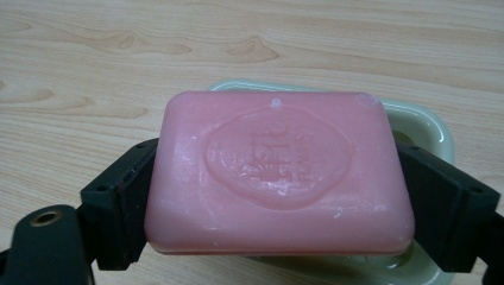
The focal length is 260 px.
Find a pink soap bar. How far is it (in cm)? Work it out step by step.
Position in the image: (278, 179)
Endpoints: (153, 173), (402, 173)
Apparent span = 402 − 153 = 249 px
Actual span ≈ 7.2 cm
Depth = focal length × actual span / apparent span = 260 × 7.2 / 249 = 7.5 cm
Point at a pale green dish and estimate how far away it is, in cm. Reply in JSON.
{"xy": [384, 265], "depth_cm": 12.2}
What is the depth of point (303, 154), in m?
0.073
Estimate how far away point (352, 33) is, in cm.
18.6
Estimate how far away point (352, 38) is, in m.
0.184
